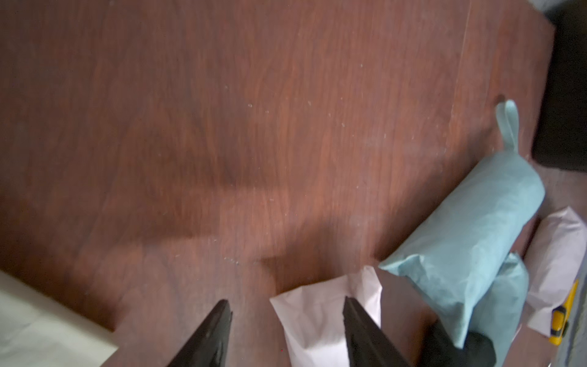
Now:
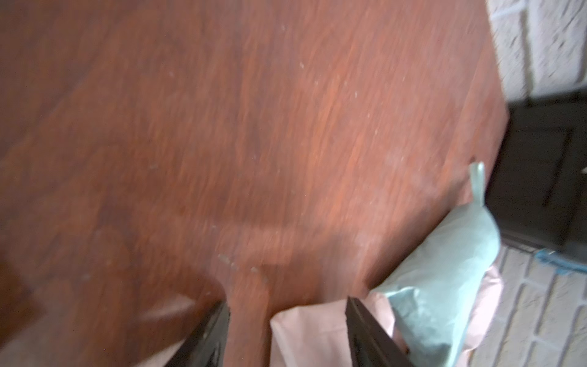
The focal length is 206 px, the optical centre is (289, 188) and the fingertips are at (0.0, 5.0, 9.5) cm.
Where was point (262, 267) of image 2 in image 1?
[262, 261]
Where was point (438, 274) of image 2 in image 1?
[447, 237]
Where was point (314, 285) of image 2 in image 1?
[316, 267]
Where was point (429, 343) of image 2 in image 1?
[444, 304]
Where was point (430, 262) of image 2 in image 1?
[440, 226]
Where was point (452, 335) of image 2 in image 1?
[464, 293]
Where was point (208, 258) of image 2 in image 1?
[218, 261]
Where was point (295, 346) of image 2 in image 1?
[294, 316]
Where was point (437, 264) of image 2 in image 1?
[447, 227]
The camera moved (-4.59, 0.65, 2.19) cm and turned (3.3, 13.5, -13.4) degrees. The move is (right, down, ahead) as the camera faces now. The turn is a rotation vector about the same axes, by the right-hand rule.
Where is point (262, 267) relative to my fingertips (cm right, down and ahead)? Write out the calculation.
In image 1: (262, 261)
Lens distortion: small
Without the rotation = (262, 261) rotated by (-3.3, -13.5, 13.4) degrees = (189, 265)
Shift in x = 189 - 262 = -73 px
Pixels from centre = 189 - 289 = -100 px
Depth = (focal length * move right - pixels from centre * move ahead) / shift = (206 * (-4.59) - (-100) * 2.19) / (-73) = (-945.54 - (-219)) / (-73) = -726.54 / (-73) = 10.0 cm
Right of the camera ~ -1.3 cm
Down from the camera ~ 3.6 cm
Offset = (right, down, depth) - fingertips = (-1.3, 3.6, 10.0) - (0.0, 5.0, 9.5) = (-1.3, -1.4, 0.5) cm
Would closing now pinch that exact spot? maybe
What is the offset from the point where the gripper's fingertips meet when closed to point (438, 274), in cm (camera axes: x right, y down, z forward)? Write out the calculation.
In image 1: (447, 237)
Lens distortion: small
Without the rotation = (447, 237) rotated by (-3.3, -13.5, 13.4) degrees = (369, 269)
Shift in x = 369 - 438 = -69 px
Pixels from centre = 369 - 289 = 80 px
Depth = (focal length * move right - pixels from centre * move ahead) / shift = (206 * (-4.59) - 80 * 2.19) / (-69) = (-945.54 - 175.2) / (-69) = -1120.74 / (-69) = 16.2 cm
Right of the camera ~ 11.8 cm
Down from the camera ~ 6.3 cm
Offset = (right, down, depth) - fingertips = (11.8, 6.3, 16.2) - (0.0, 5.0, 9.5) = (11.8, 1.3, 6.7) cm
Would closing now pinch that exact spot? no
